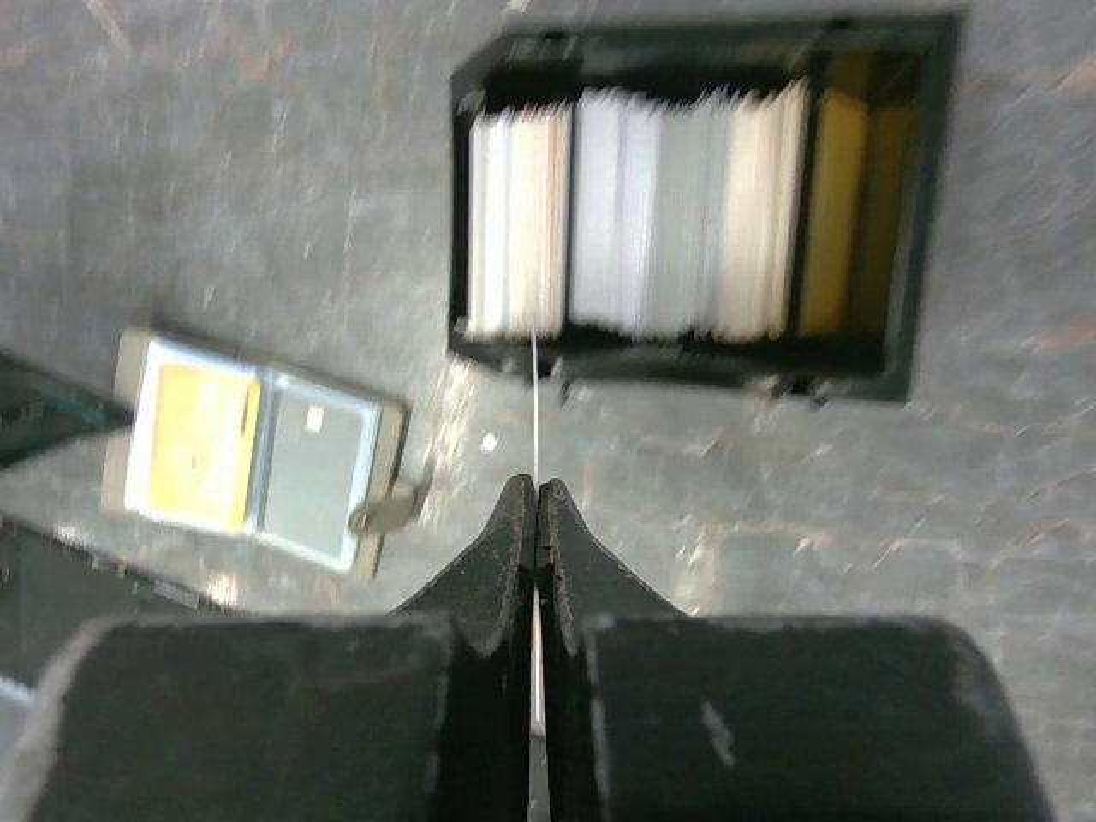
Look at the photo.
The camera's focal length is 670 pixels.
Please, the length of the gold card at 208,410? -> approximately 85mm
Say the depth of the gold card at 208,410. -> approximately 360mm
